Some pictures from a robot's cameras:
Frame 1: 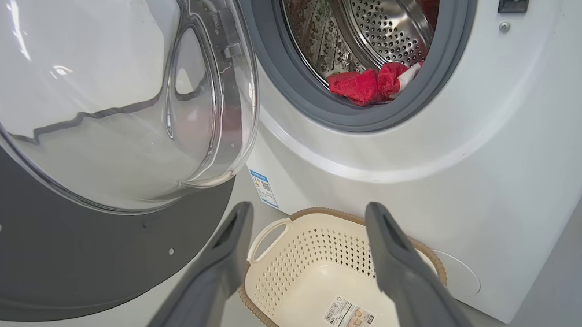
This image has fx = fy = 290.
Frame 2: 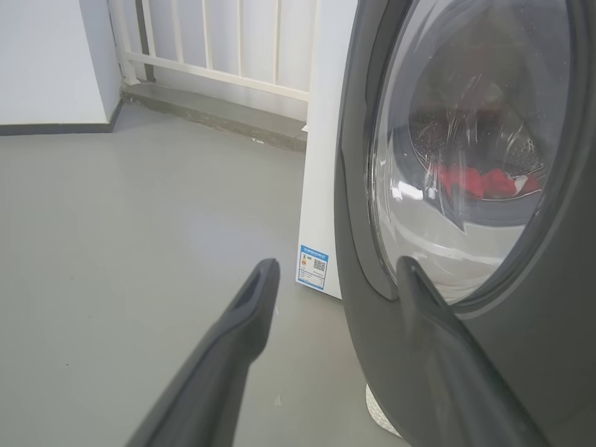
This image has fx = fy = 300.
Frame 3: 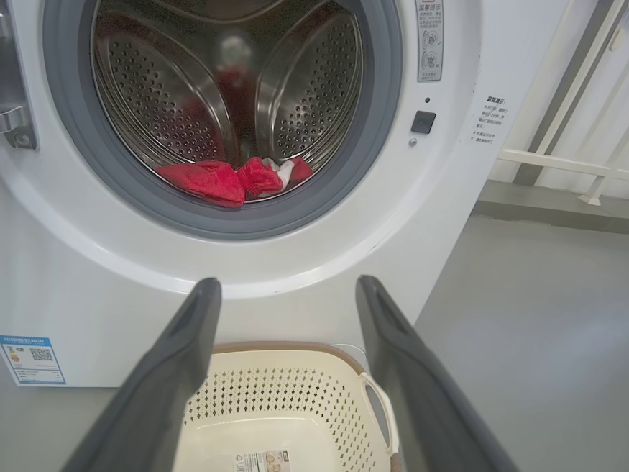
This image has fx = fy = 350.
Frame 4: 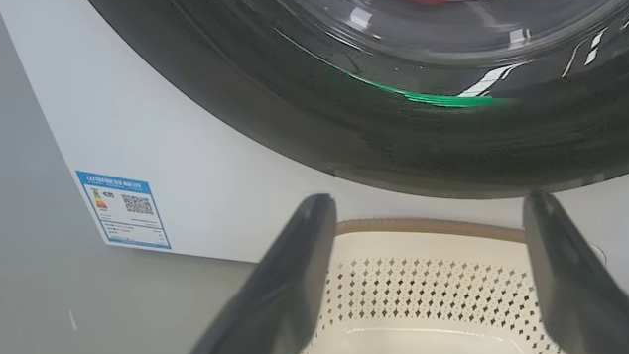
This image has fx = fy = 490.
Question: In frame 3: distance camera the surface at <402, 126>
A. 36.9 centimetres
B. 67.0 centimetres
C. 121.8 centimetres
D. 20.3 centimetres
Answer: A.

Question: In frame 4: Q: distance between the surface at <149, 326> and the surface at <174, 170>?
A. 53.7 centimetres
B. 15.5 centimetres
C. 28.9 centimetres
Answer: B.

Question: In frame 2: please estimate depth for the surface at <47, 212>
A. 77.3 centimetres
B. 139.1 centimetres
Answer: A.

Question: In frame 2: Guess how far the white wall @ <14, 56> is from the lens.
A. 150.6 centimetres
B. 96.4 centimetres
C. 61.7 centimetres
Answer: B.

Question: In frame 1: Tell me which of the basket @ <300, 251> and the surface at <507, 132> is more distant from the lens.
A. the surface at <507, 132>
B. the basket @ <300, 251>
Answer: B.

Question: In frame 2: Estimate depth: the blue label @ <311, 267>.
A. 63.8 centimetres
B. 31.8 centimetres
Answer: A.

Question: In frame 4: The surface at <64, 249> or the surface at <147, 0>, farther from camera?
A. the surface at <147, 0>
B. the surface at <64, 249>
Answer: B.

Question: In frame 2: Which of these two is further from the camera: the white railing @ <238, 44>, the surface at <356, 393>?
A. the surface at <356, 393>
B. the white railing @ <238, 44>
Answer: B.

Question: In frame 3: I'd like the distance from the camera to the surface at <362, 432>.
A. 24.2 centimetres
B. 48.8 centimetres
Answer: B.

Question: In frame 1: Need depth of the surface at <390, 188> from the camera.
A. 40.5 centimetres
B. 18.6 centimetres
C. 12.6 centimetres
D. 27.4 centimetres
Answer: A.

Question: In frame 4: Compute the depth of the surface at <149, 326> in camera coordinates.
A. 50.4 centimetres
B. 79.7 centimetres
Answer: A.

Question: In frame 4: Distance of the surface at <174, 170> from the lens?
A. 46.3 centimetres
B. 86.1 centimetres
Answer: A.

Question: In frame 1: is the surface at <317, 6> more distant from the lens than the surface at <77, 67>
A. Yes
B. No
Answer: A.

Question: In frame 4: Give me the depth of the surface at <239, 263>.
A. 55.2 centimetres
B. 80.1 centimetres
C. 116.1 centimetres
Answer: A.

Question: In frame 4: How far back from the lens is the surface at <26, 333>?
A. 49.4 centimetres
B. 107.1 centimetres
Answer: A.

